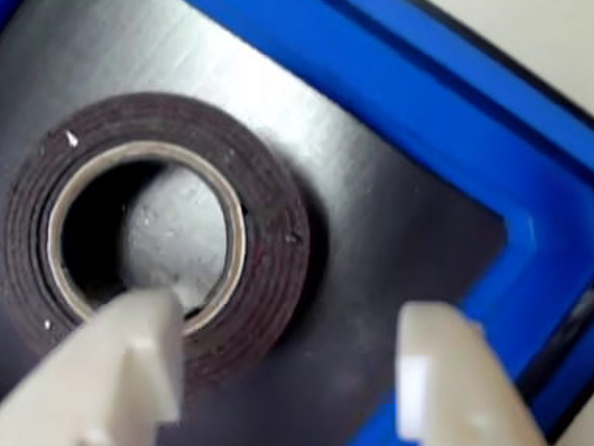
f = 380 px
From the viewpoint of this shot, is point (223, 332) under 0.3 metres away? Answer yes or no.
Yes.
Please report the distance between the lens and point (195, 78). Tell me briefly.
0.155 metres.
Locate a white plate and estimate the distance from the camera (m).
I can't see the white plate here.
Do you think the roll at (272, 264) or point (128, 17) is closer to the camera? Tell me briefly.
The roll at (272, 264) is the nearer one.
